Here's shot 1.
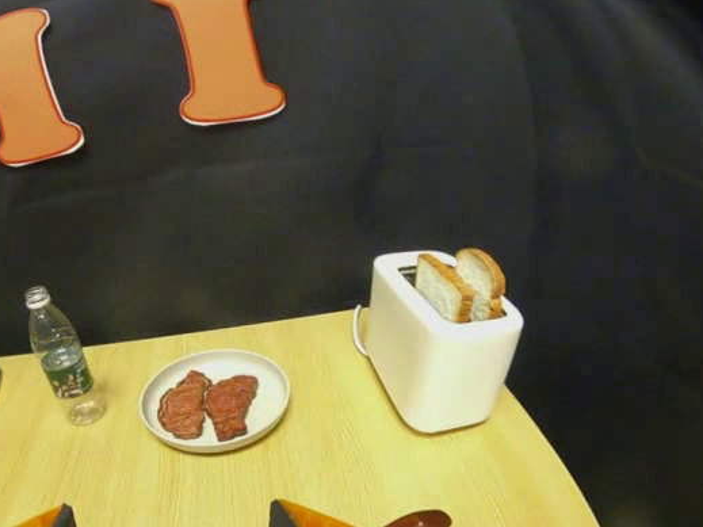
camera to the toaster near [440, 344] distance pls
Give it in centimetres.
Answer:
44.5 centimetres
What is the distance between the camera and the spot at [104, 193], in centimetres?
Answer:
59.5 centimetres
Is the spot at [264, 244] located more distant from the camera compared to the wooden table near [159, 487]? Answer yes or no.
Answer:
yes
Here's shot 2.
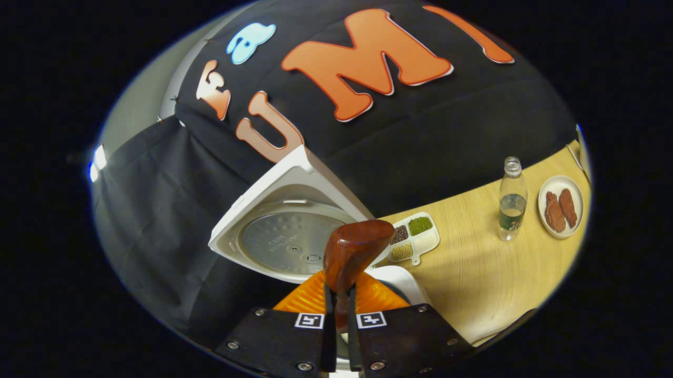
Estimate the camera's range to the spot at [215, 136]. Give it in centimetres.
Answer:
62.2 centimetres
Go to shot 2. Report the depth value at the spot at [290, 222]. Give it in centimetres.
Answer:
18.6 centimetres
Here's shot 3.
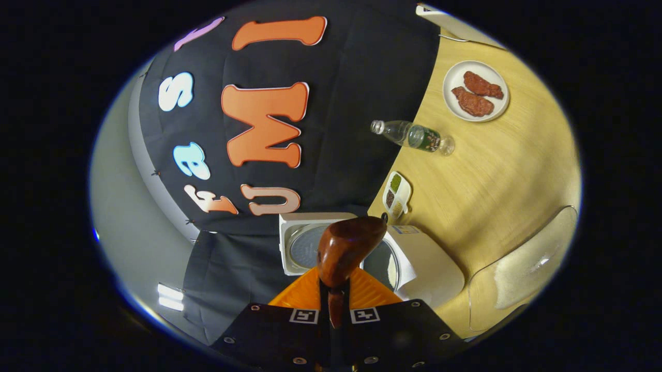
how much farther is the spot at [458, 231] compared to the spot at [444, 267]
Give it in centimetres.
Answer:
8.0 centimetres
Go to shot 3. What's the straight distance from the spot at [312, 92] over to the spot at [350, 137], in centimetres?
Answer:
22.9 centimetres
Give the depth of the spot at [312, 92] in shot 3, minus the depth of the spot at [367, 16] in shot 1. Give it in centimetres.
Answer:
-19.7 centimetres
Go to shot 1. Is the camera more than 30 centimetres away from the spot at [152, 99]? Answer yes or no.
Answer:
yes
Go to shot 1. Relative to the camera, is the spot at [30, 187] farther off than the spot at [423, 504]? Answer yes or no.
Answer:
yes
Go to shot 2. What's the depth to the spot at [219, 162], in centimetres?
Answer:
70.6 centimetres
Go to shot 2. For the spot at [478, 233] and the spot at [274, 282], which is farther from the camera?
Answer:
the spot at [274, 282]
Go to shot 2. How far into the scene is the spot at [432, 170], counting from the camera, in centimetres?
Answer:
44.3 centimetres
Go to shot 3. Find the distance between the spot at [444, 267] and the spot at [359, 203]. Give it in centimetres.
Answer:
65.8 centimetres
